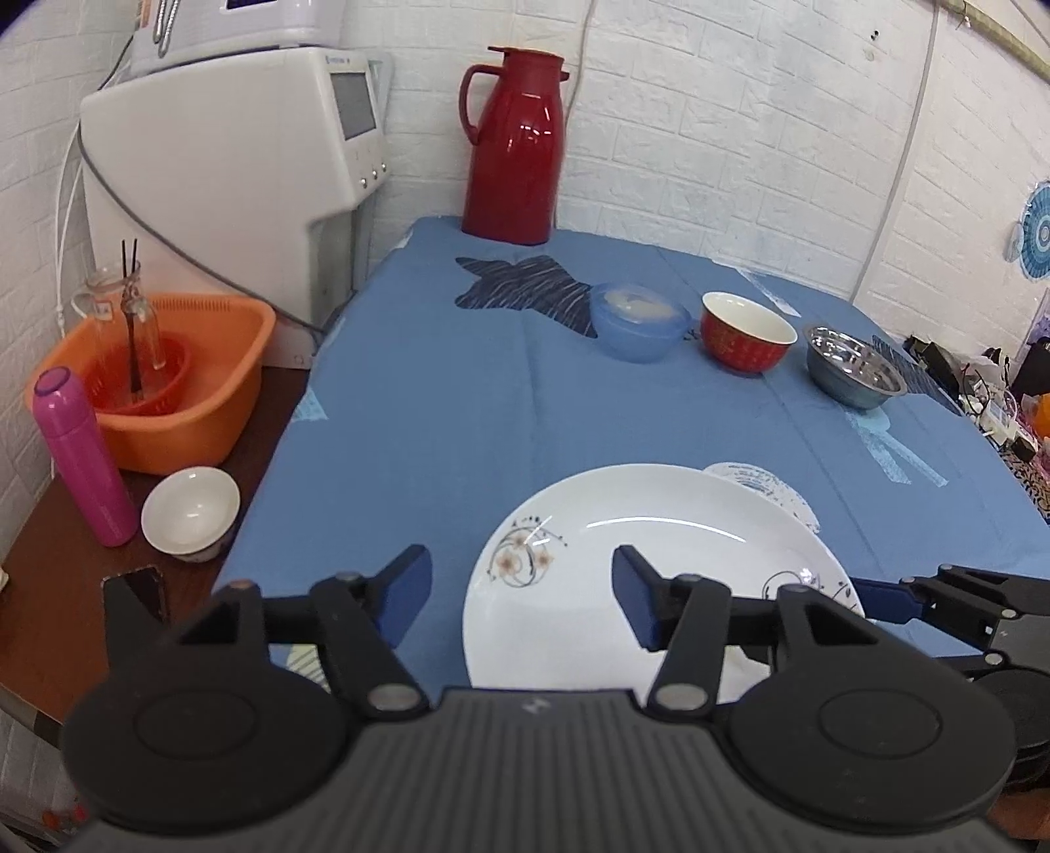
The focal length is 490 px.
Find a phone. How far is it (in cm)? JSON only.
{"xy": [135, 598], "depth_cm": 32.4}
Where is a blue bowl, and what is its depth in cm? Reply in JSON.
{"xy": [640, 322], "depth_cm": 43.9}
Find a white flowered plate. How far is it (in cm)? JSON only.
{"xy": [690, 525], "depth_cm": 23.8}
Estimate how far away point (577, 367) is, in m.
0.428
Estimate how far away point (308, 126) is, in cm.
44.1
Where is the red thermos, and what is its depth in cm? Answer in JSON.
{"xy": [516, 145], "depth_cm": 59.9}
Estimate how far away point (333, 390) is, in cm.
34.5
